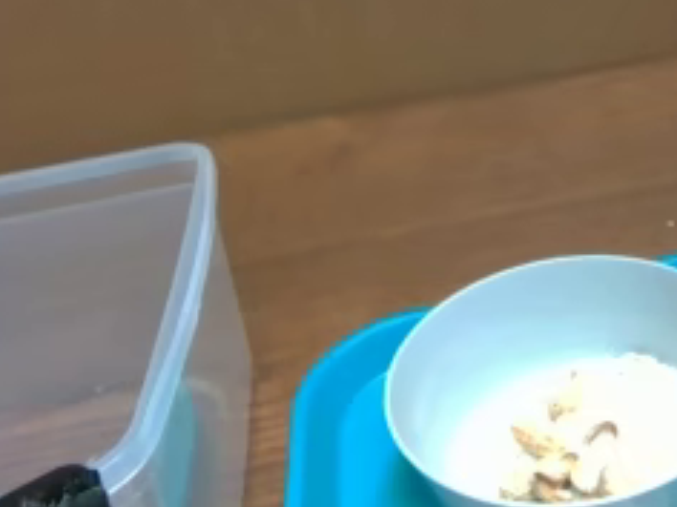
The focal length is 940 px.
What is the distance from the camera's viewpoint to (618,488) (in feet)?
0.941

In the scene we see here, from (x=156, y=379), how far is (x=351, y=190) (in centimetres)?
28.4

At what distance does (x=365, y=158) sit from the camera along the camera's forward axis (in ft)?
1.853

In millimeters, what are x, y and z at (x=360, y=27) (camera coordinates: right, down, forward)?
(14, -144, 600)

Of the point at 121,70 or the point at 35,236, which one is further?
the point at 121,70

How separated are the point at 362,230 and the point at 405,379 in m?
0.183

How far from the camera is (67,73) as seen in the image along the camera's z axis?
2.079 ft

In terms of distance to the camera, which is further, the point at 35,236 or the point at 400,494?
the point at 35,236

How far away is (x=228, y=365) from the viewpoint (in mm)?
359

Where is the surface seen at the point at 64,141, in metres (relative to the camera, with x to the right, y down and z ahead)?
(-0.173, -0.075, 0.661)

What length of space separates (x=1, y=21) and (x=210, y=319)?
0.372 metres

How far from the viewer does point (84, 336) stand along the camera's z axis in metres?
0.415

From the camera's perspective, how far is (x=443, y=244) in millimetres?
466

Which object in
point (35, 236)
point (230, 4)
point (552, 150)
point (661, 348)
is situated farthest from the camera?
point (230, 4)

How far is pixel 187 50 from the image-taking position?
2.028 feet

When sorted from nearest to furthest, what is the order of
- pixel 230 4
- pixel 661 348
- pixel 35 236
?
pixel 661 348, pixel 35 236, pixel 230 4

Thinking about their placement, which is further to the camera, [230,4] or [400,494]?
[230,4]

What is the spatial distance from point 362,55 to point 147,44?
0.132 metres

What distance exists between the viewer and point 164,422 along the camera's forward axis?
9.94 inches

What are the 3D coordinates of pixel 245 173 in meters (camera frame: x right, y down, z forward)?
(-0.053, -0.049, 0.586)

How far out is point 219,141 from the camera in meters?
0.632

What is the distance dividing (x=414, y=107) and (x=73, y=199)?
27.8 centimetres

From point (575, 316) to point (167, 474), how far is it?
16.2 cm
